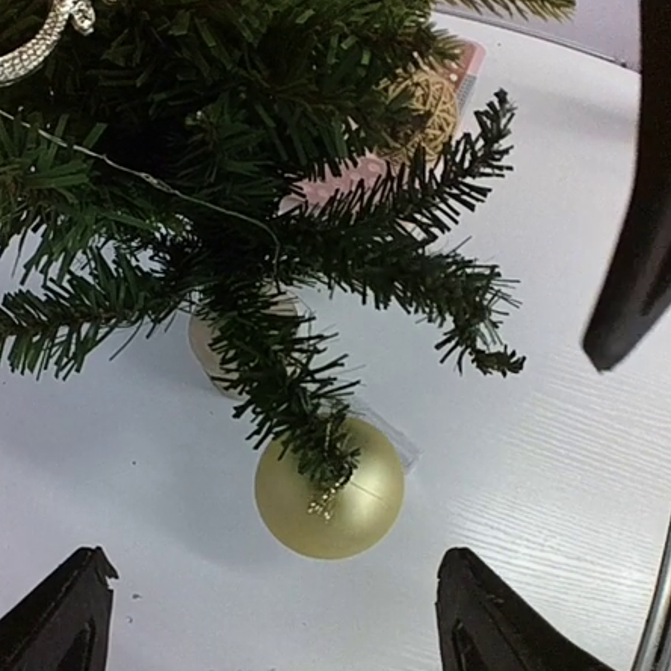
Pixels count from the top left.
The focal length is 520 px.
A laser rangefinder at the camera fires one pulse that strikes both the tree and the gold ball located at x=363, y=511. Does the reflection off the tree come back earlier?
Yes
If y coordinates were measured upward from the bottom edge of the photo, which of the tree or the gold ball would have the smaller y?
The gold ball
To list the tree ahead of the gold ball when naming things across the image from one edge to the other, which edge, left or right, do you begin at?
Left
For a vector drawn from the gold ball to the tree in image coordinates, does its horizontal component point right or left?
Left
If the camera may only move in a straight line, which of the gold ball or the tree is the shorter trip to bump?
The tree
